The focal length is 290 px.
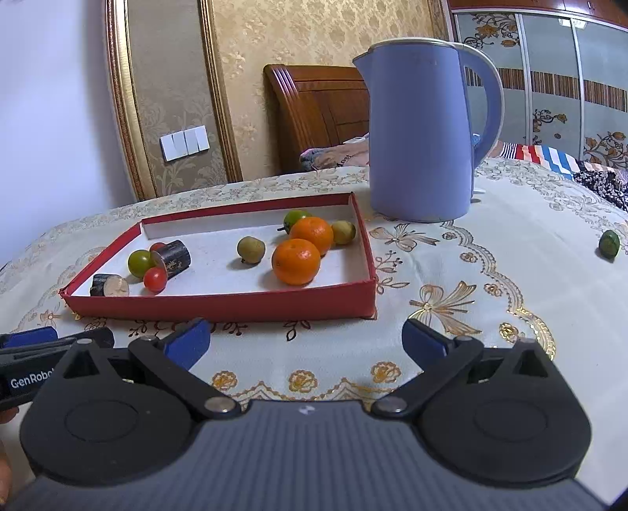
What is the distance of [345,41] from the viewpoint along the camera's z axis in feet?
4.496

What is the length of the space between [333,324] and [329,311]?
1.2 centimetres

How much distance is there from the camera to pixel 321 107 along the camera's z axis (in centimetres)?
125.2

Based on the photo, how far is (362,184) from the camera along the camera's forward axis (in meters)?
0.512

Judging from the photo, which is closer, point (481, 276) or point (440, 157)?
point (481, 276)

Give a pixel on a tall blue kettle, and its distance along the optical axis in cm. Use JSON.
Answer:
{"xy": [422, 130], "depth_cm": 31.2}

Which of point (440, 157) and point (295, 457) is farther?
point (440, 157)

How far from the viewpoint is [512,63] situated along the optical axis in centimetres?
216.7

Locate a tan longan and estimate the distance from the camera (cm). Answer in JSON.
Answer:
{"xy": [251, 249], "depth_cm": 29.6}

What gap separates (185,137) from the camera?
0.928m

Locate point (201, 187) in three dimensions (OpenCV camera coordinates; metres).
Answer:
(-0.388, -0.230, 1.034)

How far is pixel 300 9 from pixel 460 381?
5.361ft

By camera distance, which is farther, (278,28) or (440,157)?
(278,28)

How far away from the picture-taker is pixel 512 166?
548mm

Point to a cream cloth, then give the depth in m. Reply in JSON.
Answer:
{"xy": [471, 299], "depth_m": 0.213}

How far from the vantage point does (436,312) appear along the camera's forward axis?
211 millimetres

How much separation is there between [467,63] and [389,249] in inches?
11.10

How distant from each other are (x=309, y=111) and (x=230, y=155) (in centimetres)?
41.3

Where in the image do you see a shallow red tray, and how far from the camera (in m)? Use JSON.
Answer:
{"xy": [219, 305], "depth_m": 0.218}

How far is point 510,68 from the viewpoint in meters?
2.226

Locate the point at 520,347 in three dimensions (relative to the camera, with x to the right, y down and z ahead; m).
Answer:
(0.067, 0.031, 0.070)
